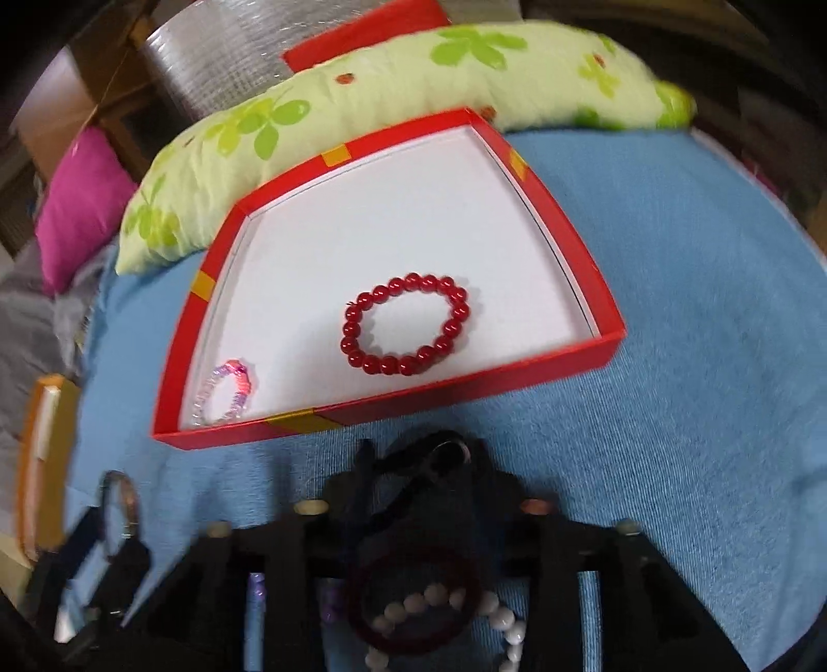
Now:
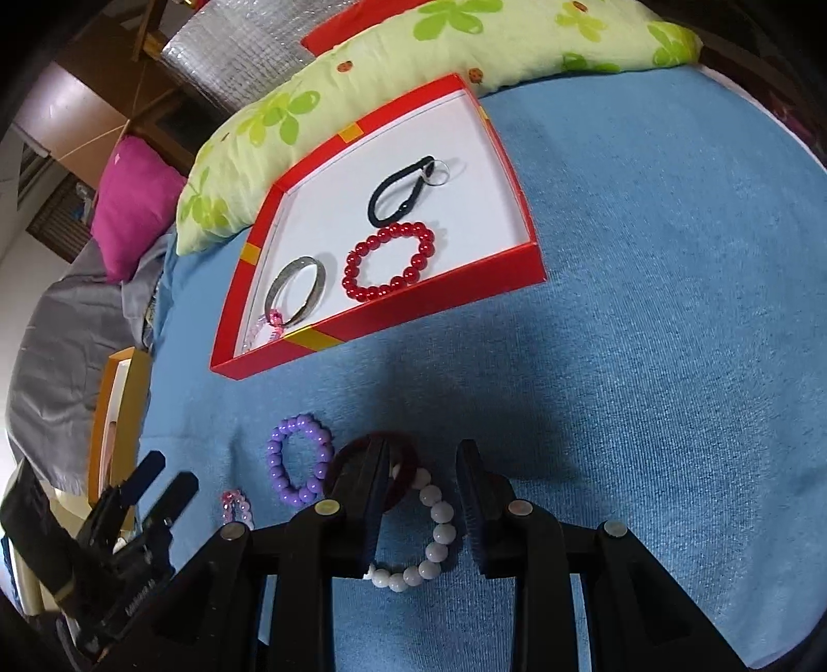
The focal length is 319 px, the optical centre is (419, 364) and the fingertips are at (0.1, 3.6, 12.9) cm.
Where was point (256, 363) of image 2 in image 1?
[216, 437]
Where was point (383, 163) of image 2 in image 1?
[377, 196]
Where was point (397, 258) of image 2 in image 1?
[417, 319]
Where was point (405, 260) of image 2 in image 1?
[431, 325]
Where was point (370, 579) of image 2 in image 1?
out of view
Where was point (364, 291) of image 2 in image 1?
[376, 361]
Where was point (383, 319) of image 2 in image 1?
[407, 403]
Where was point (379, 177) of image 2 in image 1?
[374, 212]
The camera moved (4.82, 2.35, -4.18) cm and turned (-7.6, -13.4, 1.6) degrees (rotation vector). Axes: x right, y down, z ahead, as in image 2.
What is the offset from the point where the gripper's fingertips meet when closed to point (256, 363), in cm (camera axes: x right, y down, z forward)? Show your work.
Same point in image 1: (216, 437)
Lens distortion: too large to triangulate
Depth by eye ≈ 21.7 cm
Right of the camera ≈ -12.2 cm
Down from the camera ≈ -0.1 cm
Offset = (right, down, depth) - fingertips = (-12.2, -0.1, 21.7) - (0.1, 3.6, 12.9) = (-12.3, -3.7, 8.8) cm
Is that point where the fingertips would close? no
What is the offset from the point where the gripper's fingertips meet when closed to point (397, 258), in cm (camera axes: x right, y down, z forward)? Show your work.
Same point in image 1: (417, 319)
Lens distortion: small
With the camera's turn undone = (417, 319) rotated by (7.6, 13.4, -1.6) degrees = (492, 272)
Disparity in x = 492 - 397 = 95 px
Pixels from centre = 492 - 419 = 73 px
Depth = (focal length · move right - pixels from centre · move ahead) / disparity = (319 · 4.82 - 73 · (-4.18)) / 95 = (1537.58 - (-305.14)) / 95 = 1842.72 / 95 = 19.4 cm
Right of the camera ≈ -1.4 cm
Down from the camera ≈ -6.8 cm
Offset = (right, down, depth) - fingertips = (-1.4, -6.8, 19.4) - (0.1, 3.6, 12.9) = (-1.5, -10.4, 6.5) cm
Is that point where the fingertips would close? no
